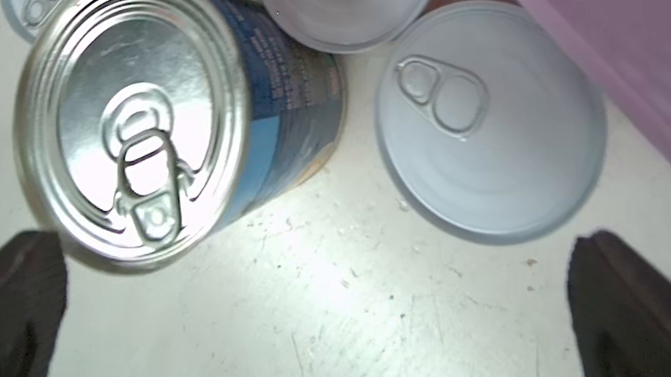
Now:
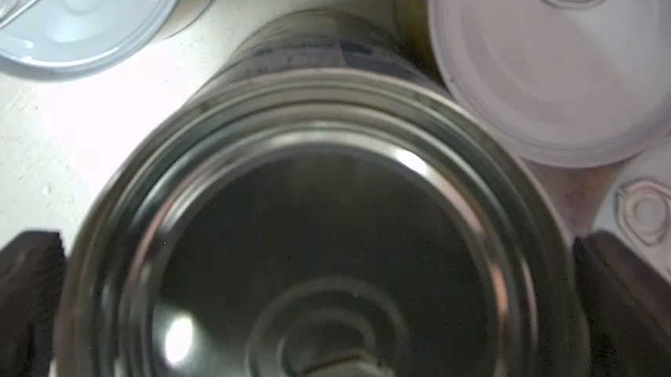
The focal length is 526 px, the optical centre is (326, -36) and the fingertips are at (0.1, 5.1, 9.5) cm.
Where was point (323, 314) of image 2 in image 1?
[133, 105]
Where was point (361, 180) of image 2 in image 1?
[146, 30]
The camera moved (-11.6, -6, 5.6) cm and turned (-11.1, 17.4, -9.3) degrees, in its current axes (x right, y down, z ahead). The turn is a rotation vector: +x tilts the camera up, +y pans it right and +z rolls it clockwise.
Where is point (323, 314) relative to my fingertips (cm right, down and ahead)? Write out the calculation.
Same point in image 1: (133, 105)
Lens distortion: small
Without the rotation = (133, 105) rotated by (11.1, -17.4, 9.3) degrees = (-85, -36)
Shift in x = -85 - 323 = -408 px
Pixels from centre = -85 - 326 = -411 px
Depth = (focal length * move right - pixels from centre * move ahead) / shift = (526 * (-11.6) - (-411) * 5.6) / (-408) = (-6101.6 - (-2301.6)) / (-408) = -3800 / (-408) = 9.3 cm
Right of the camera ~ 0.0 cm
Down from the camera ~ 5.8 cm
Offset = (right, down, depth) - fingertips = (0.0, 5.8, 9.3) - (0.1, 5.1, 9.5) = (-0.1, 0.7, -0.2) cm
Between the fingers? yes
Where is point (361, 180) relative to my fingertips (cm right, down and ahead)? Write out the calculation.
Same point in image 1: (146, 30)
Lens distortion: small
Without the rotation = (146, 30) rotated by (11.1, -17.4, 9.3) degrees = (-61, -120)
Shift in x = -61 - 361 = -422 px
Pixels from centre = -61 - 326 = -387 px
Depth = (focal length * move right - pixels from centre * move ahead) / shift = (526 * (-11.6) - (-387) * 5.6) / (-422) = (-6101.6 - (-2167.2)) / (-422) = -3934.4 / (-422) = 9.3 cm
Right of the camera ~ 0.6 cm
Down from the camera ~ 3.6 cm
Offset = (right, down, depth) - fingertips = (0.6, 3.6, 9.3) - (0.1, 5.1, 9.5) = (0.5, -1.5, -0.2) cm
Between the fingers? maybe
